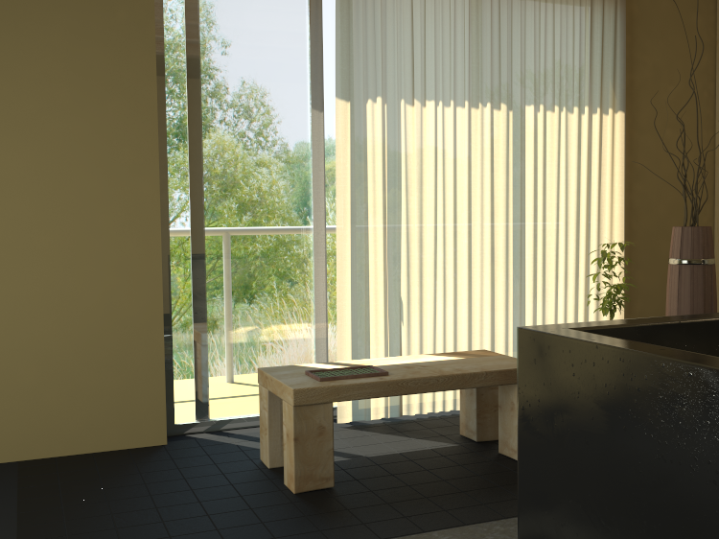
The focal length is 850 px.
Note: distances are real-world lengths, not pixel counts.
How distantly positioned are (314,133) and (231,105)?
17.4 inches

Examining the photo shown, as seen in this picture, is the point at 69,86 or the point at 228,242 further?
the point at 228,242

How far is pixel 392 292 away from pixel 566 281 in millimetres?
1050

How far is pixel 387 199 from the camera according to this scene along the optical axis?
4.28 metres

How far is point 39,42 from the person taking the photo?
3.69m

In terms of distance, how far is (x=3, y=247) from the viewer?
3.68 metres

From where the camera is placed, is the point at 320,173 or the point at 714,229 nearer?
the point at 320,173

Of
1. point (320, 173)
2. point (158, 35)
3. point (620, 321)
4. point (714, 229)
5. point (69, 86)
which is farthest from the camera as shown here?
point (714, 229)

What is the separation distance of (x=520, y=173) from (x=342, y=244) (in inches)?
42.9

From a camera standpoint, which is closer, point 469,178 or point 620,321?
point 620,321

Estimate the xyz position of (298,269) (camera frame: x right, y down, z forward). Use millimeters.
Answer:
(-309, 2, 4337)

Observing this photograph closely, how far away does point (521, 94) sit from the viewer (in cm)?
453

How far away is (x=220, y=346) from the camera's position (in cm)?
421

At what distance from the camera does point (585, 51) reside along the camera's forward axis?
465 centimetres

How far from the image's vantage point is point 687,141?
500 cm

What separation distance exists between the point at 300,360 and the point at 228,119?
4.13 ft

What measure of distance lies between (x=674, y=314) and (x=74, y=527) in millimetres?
2880

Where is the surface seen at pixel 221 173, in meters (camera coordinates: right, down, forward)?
(-0.67, -0.47, 4.17)

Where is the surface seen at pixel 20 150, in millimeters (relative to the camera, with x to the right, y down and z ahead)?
(-1449, -511, 3680)

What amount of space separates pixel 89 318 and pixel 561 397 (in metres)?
2.48

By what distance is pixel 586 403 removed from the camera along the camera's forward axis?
1.89 metres

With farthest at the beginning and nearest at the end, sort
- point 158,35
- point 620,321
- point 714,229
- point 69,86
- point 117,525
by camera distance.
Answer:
1. point 714,229
2. point 158,35
3. point 69,86
4. point 117,525
5. point 620,321

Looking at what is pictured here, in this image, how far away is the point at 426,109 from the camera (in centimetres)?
434
